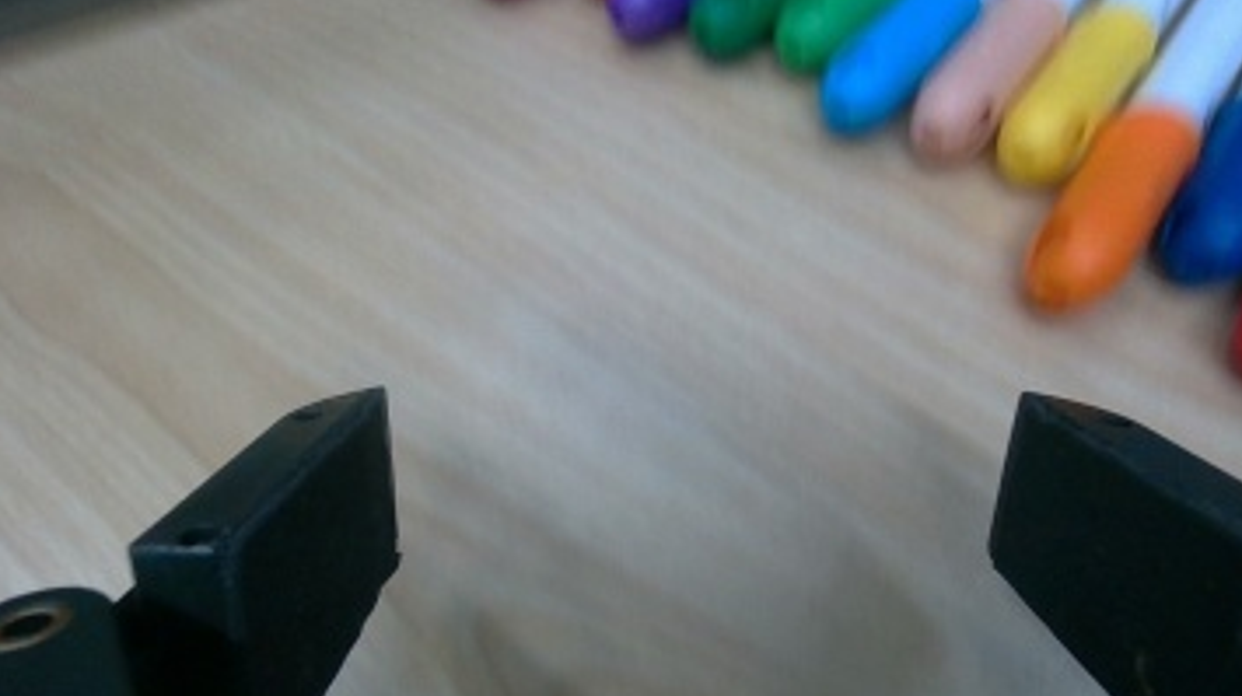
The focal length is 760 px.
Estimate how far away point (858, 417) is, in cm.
12.8
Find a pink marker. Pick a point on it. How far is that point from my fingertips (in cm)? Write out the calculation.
Where the fingertips would meet: at (678, 442), depth ≈ 11.2 cm
Pink marker: at (981, 75), depth ≈ 14.8 cm
Ahead = object depth - fingertip depth = 14.8 - 11.2 = 3.6 cm
Right of the fingertips ≈ 6.2 cm
Down from the fingertips ≈ -7.0 cm
Straight-line distance = sqrt(ahead^2 + right^2 + down^2) = sqrt(3.6^2 + 6.2^2 + (-7.0)^2) = 10.0 cm
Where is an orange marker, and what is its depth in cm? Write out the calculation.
Position in the image: (1100, 225)
Edges: (1120, 118), (1195, 163)
Span in the image = sqrt((1195 - 1120)^2 + (163 - 118)^2) = 87 px
Actual span ≈ 1.5 cm
Depth = focal length * actual span / span in the image = 760 * 1.5 / 87 = 13.1 cm
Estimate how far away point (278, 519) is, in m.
0.07
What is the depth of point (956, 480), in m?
0.12
